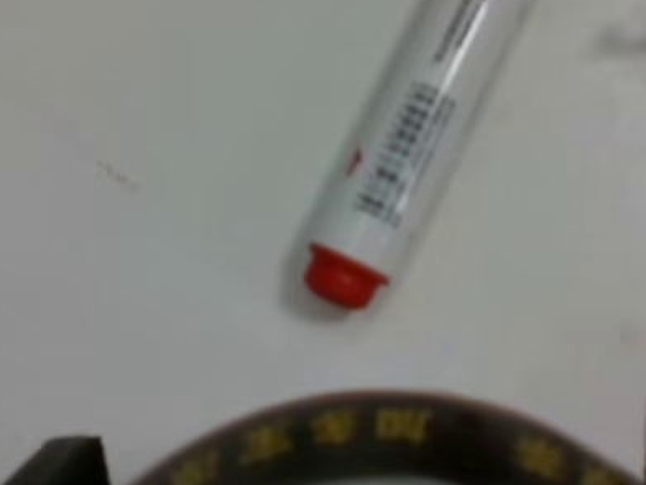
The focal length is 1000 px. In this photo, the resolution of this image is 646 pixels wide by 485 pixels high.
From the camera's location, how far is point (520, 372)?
0.175m

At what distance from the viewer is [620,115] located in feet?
0.591

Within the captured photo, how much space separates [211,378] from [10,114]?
65mm

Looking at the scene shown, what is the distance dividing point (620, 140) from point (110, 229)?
9.6 centimetres

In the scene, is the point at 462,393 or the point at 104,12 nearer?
the point at 462,393

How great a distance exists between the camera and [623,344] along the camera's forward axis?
17.3 cm

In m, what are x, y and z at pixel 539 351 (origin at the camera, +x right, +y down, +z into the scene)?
(0.038, 0.019, 0.175)

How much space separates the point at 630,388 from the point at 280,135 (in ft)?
0.255

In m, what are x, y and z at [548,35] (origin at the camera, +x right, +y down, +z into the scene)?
(0.042, -0.039, 0.185)

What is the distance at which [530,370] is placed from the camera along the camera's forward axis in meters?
0.175

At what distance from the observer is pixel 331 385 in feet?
0.588

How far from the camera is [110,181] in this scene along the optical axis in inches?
7.53

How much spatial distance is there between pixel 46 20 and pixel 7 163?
2.9cm

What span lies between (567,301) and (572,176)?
2.3cm

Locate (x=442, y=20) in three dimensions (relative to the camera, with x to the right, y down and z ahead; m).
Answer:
(0.021, -0.040, 0.177)

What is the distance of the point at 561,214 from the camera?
0.586ft

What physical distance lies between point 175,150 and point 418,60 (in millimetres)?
50

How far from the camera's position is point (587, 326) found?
175mm

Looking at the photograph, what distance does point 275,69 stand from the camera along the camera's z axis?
7.51 inches
